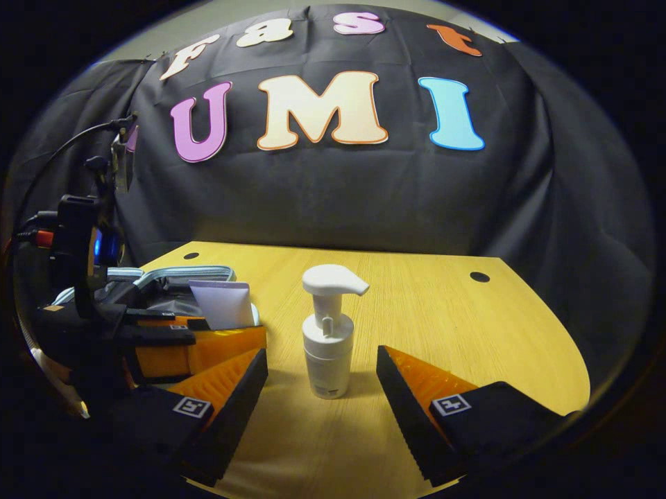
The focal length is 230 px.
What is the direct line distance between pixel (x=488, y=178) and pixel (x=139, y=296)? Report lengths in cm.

I'd say 93.6 cm.

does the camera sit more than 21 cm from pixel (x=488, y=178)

Yes.

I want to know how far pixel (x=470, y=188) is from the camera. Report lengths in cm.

I'd say 52.4 cm.

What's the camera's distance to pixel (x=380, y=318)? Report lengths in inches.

14.1 in.

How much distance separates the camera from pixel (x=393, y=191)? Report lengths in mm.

Roughly 568 mm.

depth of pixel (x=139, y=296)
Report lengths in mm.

About 313 mm from the camera.

